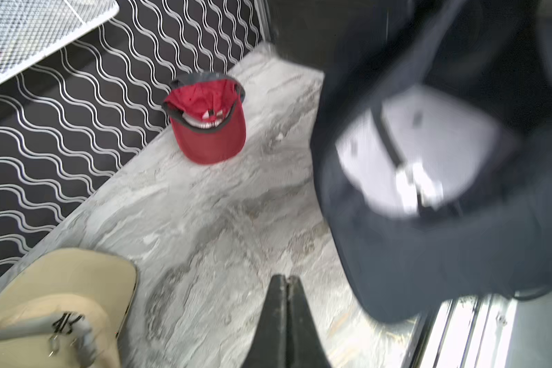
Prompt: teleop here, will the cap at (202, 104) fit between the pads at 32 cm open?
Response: Yes.

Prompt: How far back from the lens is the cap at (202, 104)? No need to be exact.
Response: 61 cm.

